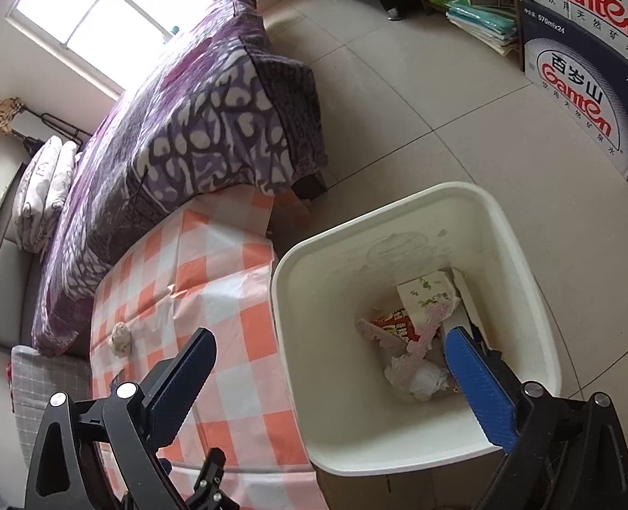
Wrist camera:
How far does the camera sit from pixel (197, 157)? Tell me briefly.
416 mm from the camera.

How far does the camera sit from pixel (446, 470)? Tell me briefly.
336 mm from the camera.

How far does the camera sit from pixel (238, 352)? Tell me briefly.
282 mm from the camera.

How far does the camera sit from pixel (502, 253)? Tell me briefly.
204 mm from the camera.

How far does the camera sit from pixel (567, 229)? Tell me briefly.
350 mm from the camera.

